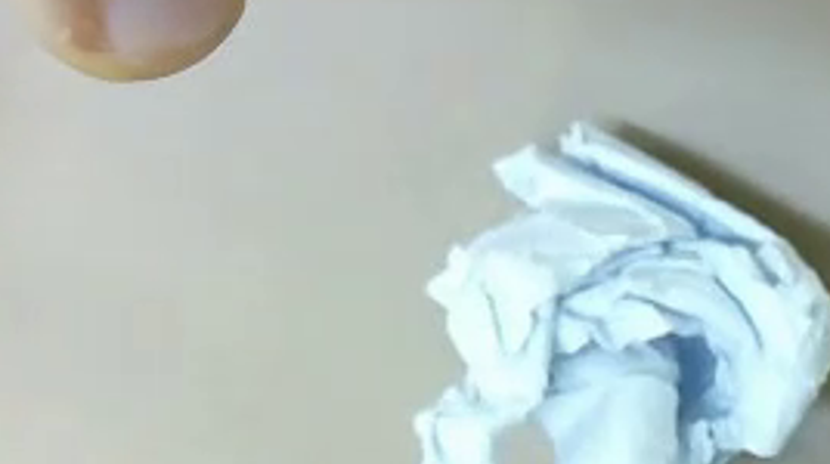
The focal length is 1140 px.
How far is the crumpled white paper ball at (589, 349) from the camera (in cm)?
15.0
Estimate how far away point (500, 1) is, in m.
0.172
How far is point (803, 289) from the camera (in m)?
0.144
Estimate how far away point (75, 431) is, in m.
0.218
